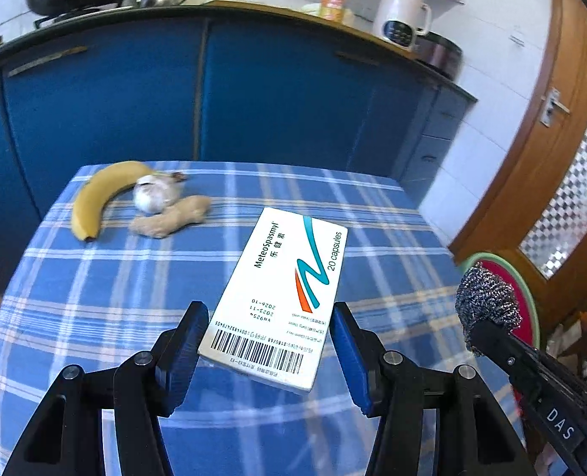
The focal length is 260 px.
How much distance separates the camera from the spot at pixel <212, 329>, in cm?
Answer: About 10.1 cm
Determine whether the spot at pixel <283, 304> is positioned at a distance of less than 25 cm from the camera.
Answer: Yes
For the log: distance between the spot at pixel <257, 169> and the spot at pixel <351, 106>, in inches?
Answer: About 16.5 in
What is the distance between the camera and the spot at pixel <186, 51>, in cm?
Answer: About 34.2 cm
